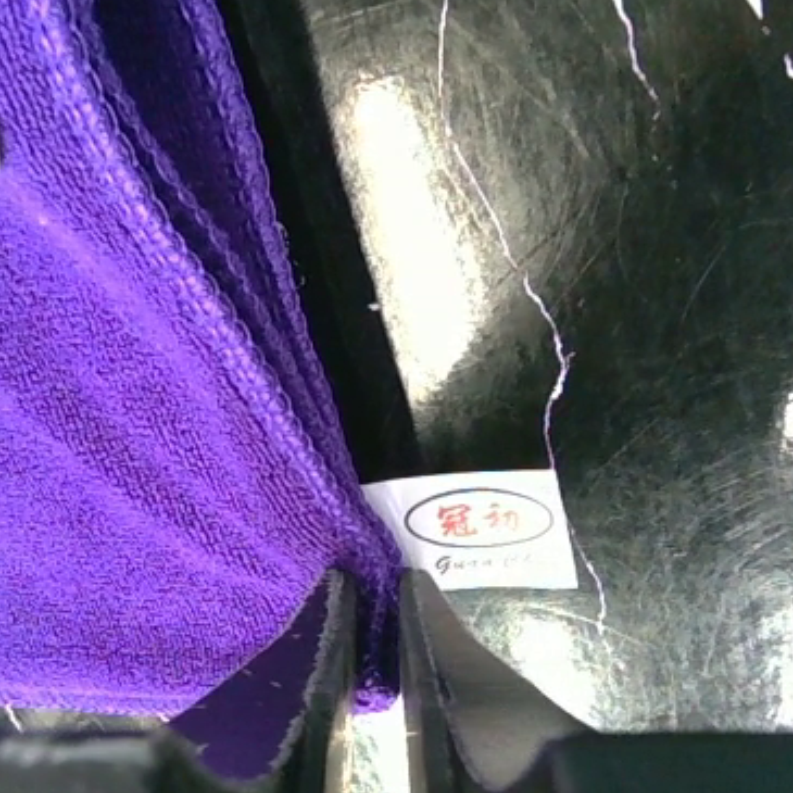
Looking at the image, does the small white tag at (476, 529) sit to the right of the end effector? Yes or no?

yes

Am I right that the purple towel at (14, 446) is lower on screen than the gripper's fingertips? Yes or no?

no

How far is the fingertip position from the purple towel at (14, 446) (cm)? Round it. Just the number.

7

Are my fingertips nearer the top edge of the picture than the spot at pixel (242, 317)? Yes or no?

no

